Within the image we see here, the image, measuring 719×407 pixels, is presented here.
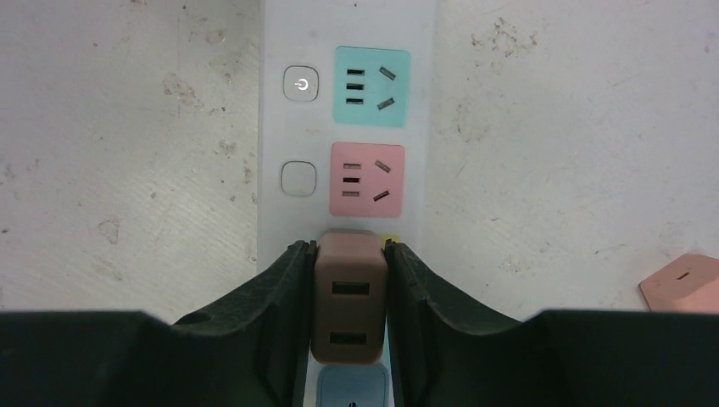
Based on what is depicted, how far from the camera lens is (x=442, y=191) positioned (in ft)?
0.681

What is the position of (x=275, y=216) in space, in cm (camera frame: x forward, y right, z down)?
(16.9, -3.7, 0.6)

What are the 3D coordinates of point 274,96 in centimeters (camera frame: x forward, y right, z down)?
(16.2, -3.6, -4.7)

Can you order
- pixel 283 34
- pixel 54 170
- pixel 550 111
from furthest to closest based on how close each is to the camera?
1. pixel 550 111
2. pixel 54 170
3. pixel 283 34

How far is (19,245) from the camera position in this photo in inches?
7.26

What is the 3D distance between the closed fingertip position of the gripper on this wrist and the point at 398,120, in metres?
0.063

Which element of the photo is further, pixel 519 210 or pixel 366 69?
pixel 519 210

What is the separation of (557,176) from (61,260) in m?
0.275

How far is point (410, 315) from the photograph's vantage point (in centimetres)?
8.8

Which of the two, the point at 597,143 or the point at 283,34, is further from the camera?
the point at 597,143

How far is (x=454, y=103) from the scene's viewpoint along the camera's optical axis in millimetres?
202

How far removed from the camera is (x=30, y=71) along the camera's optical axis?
0.175 m

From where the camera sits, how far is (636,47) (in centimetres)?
21.0

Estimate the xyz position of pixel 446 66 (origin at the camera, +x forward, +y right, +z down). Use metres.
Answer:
(0.199, 0.049, -0.074)

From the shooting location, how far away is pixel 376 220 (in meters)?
0.174

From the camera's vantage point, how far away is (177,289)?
19.7cm

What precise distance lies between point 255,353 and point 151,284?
0.159 m

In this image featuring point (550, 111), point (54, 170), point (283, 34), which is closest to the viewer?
point (283, 34)

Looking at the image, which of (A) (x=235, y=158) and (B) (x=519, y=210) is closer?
(A) (x=235, y=158)

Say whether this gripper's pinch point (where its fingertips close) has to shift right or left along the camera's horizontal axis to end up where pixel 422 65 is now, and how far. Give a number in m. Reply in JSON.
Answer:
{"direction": "right", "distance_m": 0.033}

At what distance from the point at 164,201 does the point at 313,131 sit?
9.0cm

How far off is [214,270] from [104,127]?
91 millimetres

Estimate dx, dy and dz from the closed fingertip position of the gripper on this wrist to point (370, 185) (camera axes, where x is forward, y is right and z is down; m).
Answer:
(0.022, 0.010, -0.026)

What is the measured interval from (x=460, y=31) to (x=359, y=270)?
14.8 cm

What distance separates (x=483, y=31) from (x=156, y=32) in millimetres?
169

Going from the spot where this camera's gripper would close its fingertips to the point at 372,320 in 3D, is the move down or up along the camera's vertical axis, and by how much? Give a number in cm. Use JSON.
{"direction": "down", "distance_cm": 2.2}

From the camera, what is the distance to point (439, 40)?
0.645ft
